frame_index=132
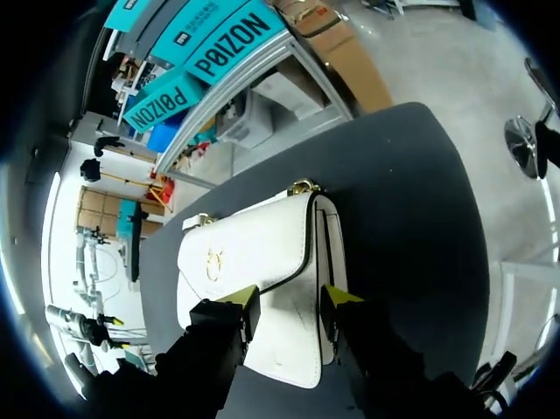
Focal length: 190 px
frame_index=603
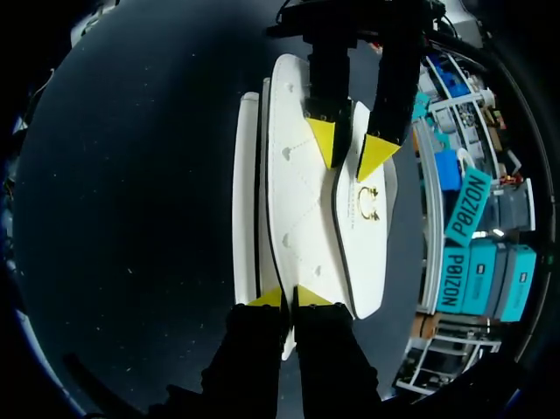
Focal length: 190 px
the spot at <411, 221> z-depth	32.2 centimeters
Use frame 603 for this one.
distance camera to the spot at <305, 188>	11.1 centimeters
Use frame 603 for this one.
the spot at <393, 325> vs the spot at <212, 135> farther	the spot at <393, 325>
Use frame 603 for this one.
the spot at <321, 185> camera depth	11.8 centimeters
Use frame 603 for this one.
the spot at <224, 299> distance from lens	11.8 centimeters
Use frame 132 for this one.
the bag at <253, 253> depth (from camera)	12.7 centimeters
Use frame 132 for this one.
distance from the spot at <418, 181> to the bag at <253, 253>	13.6 centimeters
